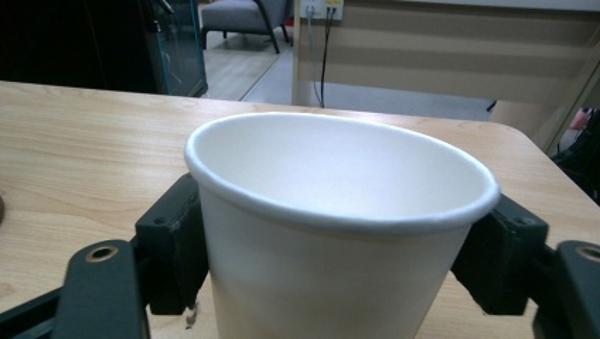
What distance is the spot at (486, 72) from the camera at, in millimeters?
About 1273 millimeters

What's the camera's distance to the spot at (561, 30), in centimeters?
About 115.1 centimeters

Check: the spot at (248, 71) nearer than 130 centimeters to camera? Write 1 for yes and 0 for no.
0

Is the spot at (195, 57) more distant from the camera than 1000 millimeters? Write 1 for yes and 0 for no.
1

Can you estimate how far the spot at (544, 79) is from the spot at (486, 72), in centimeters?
About 23.5 centimeters

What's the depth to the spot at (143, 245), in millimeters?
About 68 millimeters

